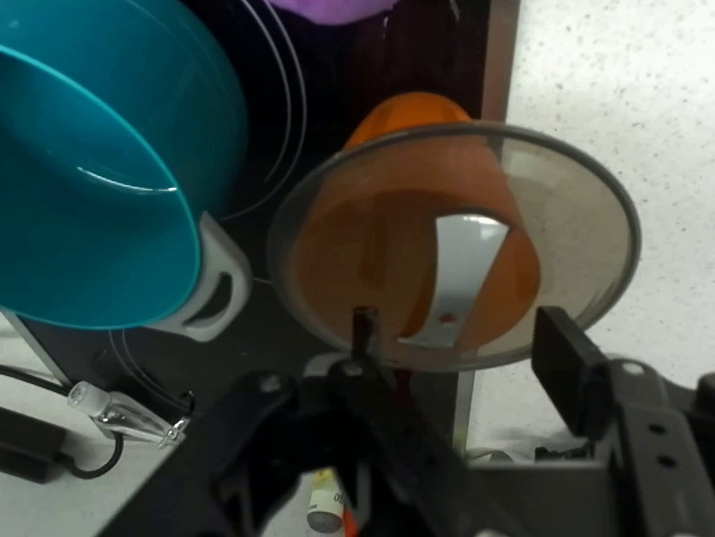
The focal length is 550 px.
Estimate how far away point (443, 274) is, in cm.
15.4
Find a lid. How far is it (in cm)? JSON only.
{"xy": [461, 224], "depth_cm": 14.5}
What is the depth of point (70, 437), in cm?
47.9
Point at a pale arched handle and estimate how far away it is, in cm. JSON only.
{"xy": [223, 258], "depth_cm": 17.5}
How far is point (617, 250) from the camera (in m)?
0.160
